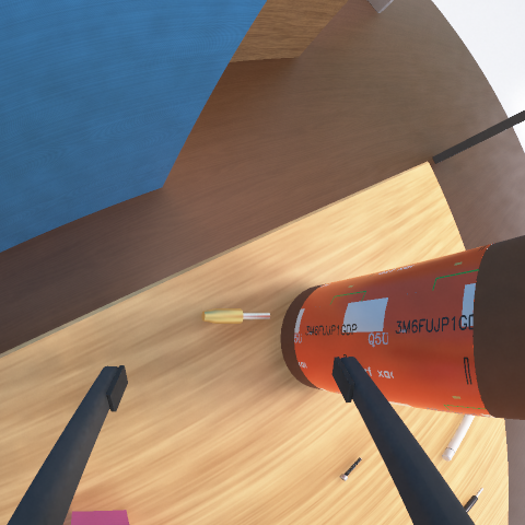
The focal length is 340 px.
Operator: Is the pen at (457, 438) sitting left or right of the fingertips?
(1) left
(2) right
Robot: (2) right
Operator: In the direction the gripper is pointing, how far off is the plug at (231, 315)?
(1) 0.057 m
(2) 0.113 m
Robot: (1) 0.057 m
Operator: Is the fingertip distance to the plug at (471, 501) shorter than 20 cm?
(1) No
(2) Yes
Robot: (1) No
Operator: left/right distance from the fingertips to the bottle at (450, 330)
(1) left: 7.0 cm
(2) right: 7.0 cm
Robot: (2) right: 7.0 cm
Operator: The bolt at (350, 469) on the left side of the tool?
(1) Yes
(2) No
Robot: (2) No
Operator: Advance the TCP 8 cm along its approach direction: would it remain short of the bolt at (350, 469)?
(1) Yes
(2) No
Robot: (2) No
